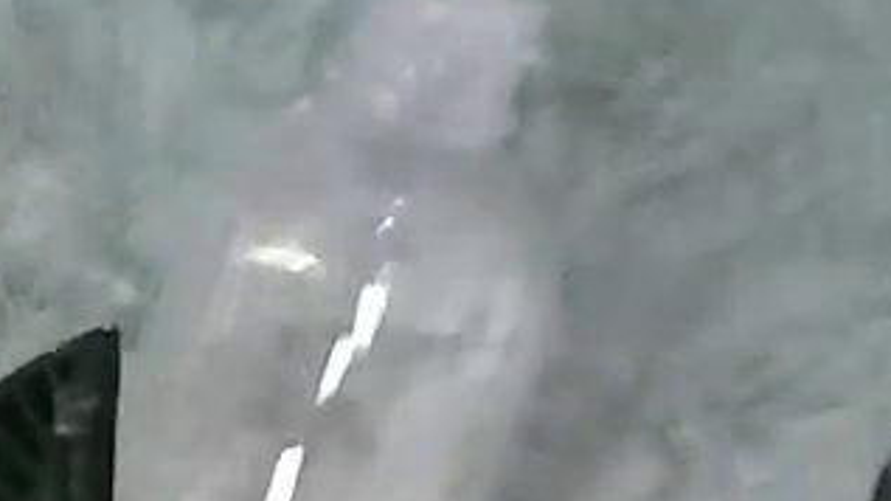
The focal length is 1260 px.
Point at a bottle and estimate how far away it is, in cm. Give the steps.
Position in the image: (333, 375)
Endpoints: (136, 362), (488, 497)
Size in pixels = √((488 - 136)² + (497 - 362)²) = 377 px
True size ≈ 5.1 cm
Distance from the camera = focal length × true size / size in pixels = 1260 × 5.1 / 377 = 17.0 cm
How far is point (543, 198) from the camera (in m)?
0.157
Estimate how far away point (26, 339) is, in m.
0.158
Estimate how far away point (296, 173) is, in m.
0.154
